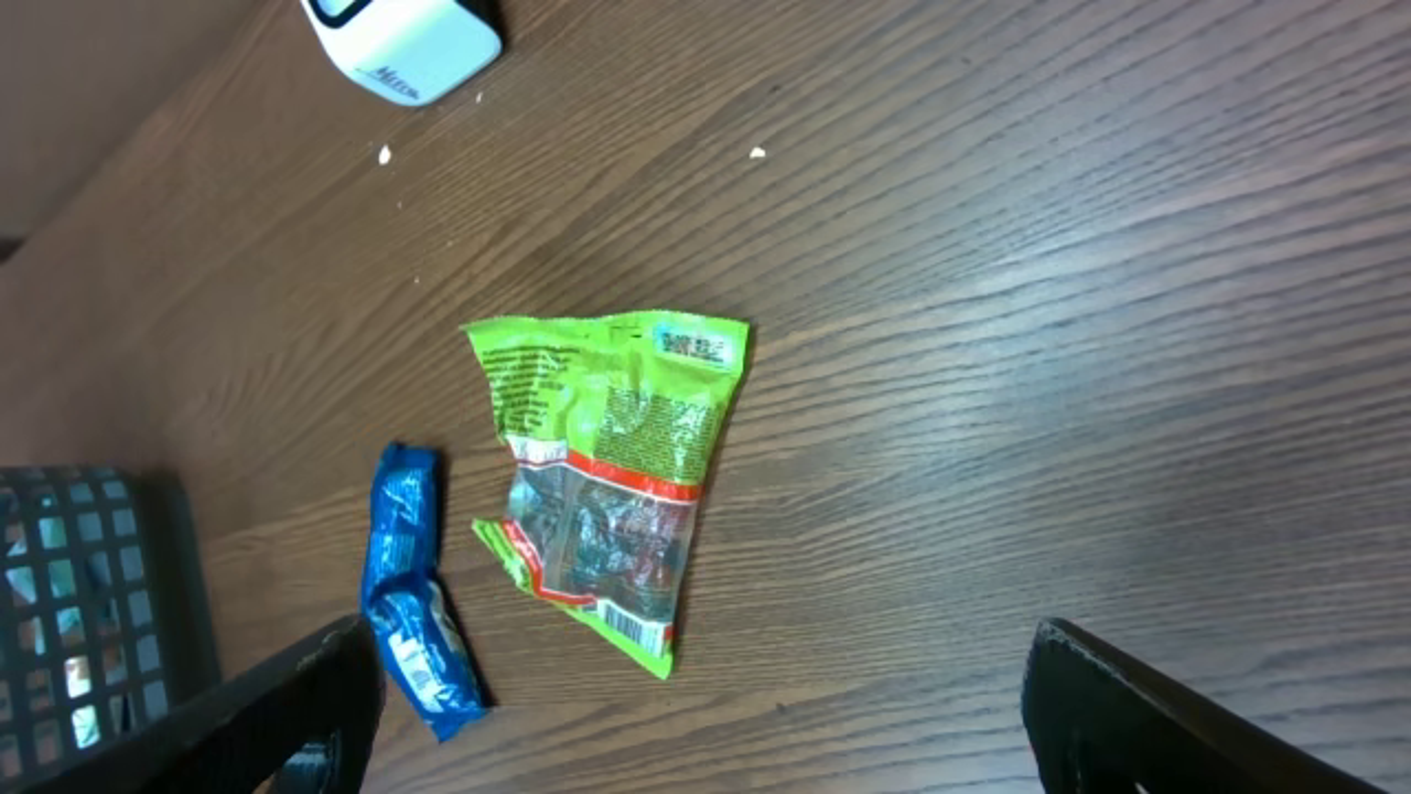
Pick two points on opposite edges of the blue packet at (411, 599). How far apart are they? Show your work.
True span ≈ 18.9 cm
Opposite edges: (383, 454), (438, 740)
Span in pixels = √((438 − 383)² + (740 − 454)²) = 291 px
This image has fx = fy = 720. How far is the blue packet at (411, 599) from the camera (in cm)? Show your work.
Depth = focal length × true span ÷ span in pixels = 720 × 18.9 ÷ 291 = 46.8 cm
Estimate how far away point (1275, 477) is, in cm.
25.0
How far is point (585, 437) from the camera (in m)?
0.364
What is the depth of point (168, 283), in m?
0.628
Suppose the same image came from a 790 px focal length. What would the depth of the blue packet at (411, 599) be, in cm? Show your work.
Depth = focal length × true span ÷ span in pixels = 790 × 18.9 ÷ 291 = 51.3 cm
